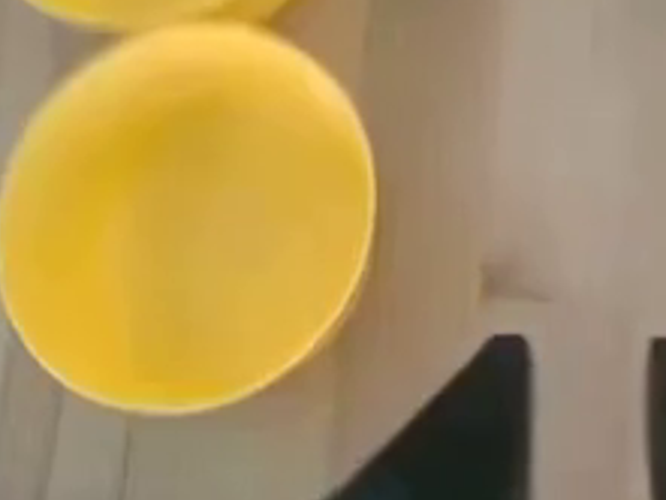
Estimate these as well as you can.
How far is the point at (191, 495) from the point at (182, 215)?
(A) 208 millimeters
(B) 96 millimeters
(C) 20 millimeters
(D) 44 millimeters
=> B
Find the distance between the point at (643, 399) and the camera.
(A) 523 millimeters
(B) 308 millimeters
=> B
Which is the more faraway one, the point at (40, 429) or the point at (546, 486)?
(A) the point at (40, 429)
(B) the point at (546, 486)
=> A
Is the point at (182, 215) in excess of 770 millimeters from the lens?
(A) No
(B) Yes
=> A
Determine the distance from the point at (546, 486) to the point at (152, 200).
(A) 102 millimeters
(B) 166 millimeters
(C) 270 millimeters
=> B
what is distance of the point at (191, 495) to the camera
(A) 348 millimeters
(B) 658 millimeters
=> A
